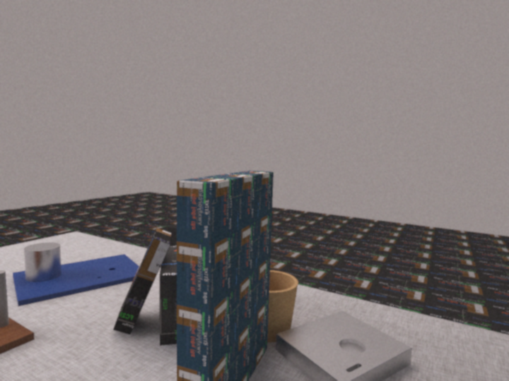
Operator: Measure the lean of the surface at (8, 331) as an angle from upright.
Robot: 90 deg.
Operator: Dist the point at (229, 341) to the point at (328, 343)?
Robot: 0.15 m.
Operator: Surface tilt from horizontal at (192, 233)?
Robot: 90 deg.
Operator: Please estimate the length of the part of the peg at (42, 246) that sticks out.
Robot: 0.05 m.
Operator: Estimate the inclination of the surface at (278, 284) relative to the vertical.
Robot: 6 deg.
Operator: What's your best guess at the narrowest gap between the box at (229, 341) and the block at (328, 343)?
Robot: 0.01 m.
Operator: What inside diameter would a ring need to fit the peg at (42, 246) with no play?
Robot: 0.05 m.
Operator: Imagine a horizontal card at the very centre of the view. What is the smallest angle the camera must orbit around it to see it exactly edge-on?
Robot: 7 deg.
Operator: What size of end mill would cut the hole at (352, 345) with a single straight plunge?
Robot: 0.03 m.
